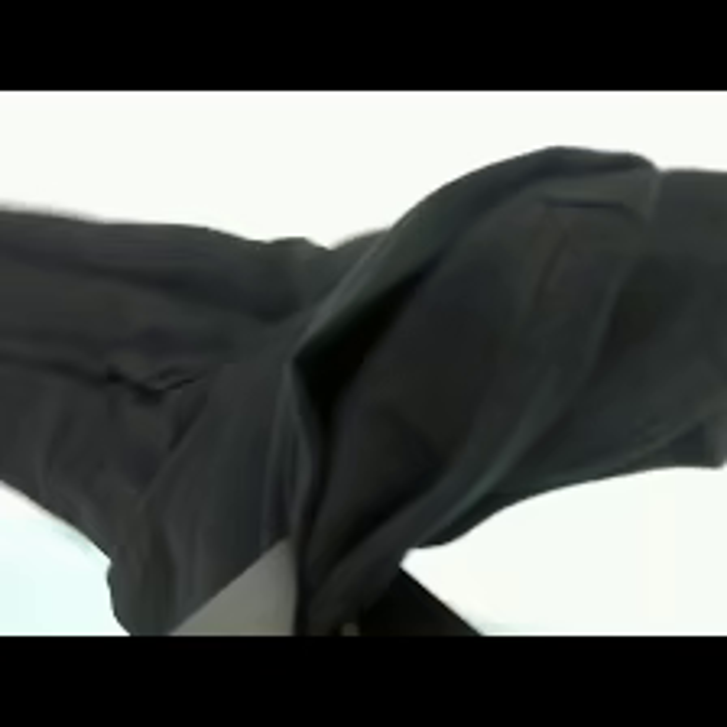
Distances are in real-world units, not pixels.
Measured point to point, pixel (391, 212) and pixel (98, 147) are 164 millimetres apart.
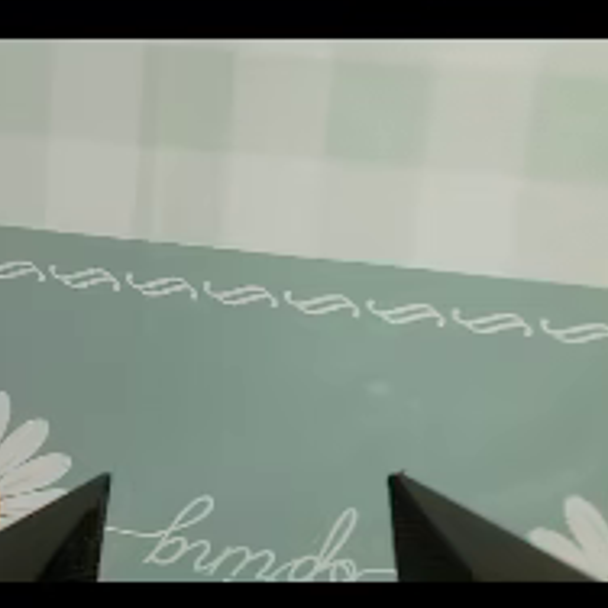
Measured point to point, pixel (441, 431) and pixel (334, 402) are 47 millimetres apart.
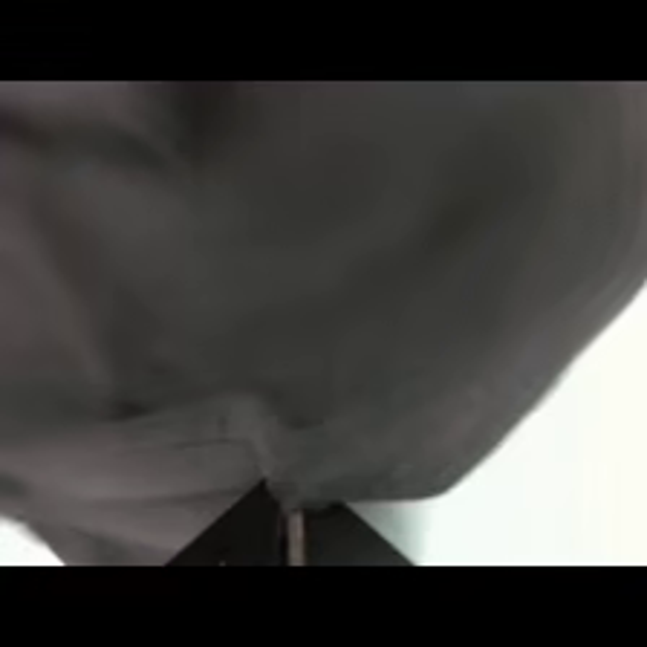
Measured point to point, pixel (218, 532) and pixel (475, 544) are 131 millimetres apart.
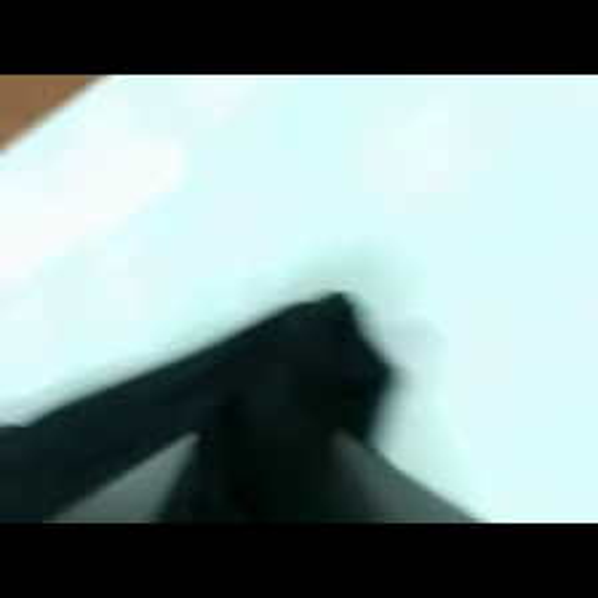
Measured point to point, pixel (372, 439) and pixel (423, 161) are 109 millimetres apart.
